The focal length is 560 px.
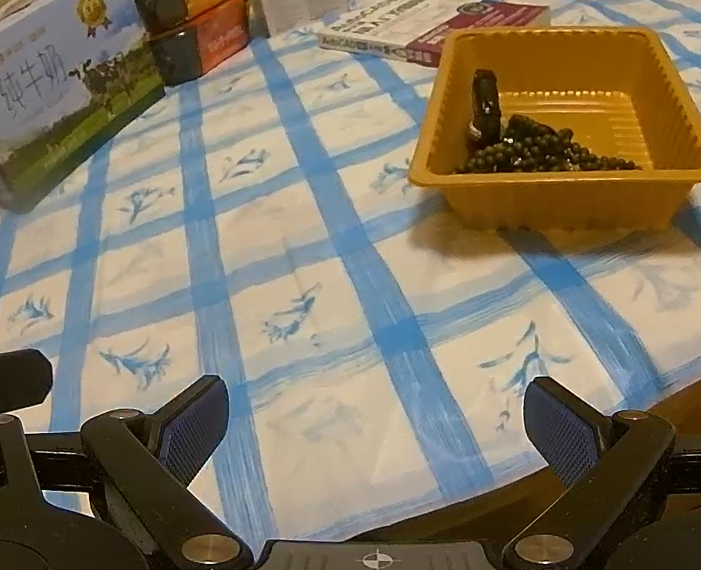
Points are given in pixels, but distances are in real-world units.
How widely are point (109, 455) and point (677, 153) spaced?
41.3 cm

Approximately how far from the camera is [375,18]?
0.708m

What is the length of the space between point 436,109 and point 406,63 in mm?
248

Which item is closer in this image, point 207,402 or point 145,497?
point 145,497

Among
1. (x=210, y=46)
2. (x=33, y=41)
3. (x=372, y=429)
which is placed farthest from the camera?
(x=210, y=46)

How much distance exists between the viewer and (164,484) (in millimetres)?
73

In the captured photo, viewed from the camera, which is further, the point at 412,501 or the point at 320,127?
the point at 320,127

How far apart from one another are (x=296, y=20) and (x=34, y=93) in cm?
41.2

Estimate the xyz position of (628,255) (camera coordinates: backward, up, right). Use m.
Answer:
(-0.350, 0.018, 0.186)

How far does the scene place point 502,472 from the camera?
0.275 meters

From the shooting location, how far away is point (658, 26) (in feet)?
1.995

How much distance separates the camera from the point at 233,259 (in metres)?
0.436

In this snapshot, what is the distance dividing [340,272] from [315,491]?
164 mm

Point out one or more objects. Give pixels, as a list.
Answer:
- orange tray [682, 172]

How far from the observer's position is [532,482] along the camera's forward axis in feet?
0.902

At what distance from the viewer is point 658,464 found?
0.074 meters

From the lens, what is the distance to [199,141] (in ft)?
1.947

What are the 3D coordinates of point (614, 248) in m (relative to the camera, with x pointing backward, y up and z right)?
(-0.357, 0.023, 0.179)
